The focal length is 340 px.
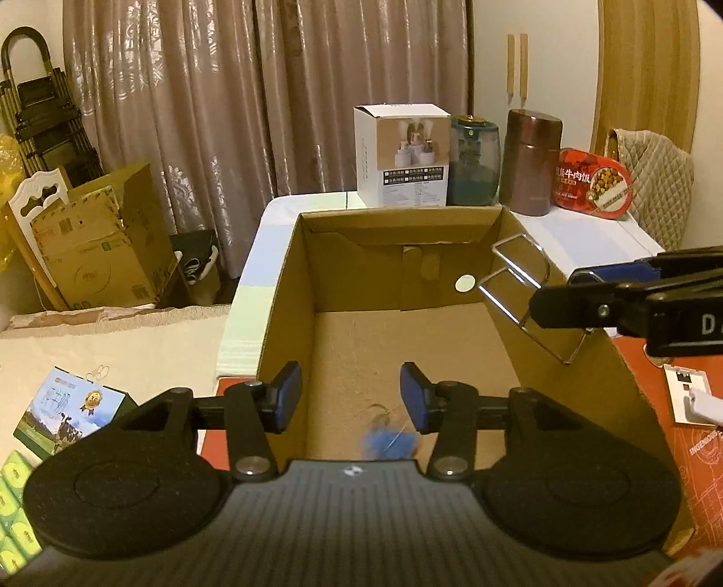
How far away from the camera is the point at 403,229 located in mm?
329

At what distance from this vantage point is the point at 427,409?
0.312 feet

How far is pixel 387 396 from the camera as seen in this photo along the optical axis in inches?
11.86

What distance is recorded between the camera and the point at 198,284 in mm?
1335

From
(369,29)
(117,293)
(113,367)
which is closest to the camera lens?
(113,367)

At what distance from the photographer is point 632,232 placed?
1.713 feet

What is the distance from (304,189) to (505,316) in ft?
4.14

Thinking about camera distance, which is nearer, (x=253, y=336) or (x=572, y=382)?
(x=572, y=382)

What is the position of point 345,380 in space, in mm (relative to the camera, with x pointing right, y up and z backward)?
(-7, -91, -319)

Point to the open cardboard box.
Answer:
(289, 271)

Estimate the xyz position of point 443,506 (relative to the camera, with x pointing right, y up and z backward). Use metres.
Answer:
(0.015, -0.038, -0.047)

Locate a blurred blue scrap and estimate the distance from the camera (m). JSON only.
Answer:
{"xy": [389, 440], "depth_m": 0.265}

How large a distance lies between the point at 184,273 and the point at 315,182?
692 millimetres

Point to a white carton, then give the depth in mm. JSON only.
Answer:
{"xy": [400, 156], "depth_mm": 510}

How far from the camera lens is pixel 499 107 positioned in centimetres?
103.4

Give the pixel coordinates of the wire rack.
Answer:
[520, 271]

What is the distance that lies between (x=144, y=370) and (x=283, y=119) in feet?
3.50

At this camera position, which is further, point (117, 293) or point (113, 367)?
point (117, 293)

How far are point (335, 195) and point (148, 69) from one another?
4.031 feet

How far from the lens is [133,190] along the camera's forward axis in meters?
0.81

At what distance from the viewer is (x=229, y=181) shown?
4.801ft
